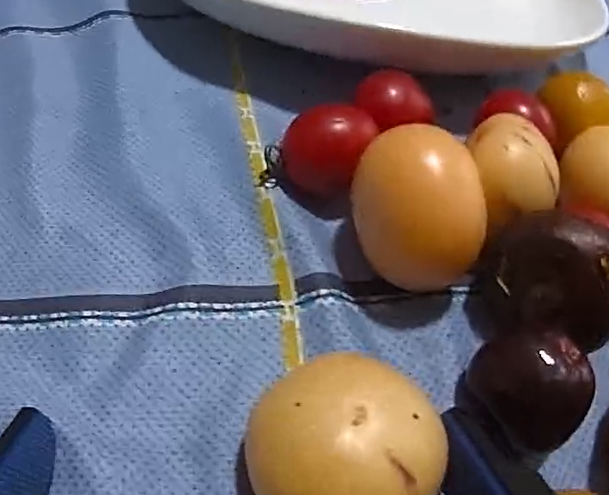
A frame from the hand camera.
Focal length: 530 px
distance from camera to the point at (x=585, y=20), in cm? approximately 22.9 centimetres
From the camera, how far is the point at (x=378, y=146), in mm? approximately 135 millimetres
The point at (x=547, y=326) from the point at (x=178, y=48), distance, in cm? approximately 18.7 centimetres
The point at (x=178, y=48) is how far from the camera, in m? approximately 0.220 metres
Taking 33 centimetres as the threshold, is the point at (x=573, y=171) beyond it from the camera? no
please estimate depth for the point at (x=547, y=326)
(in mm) approximately 120 millimetres
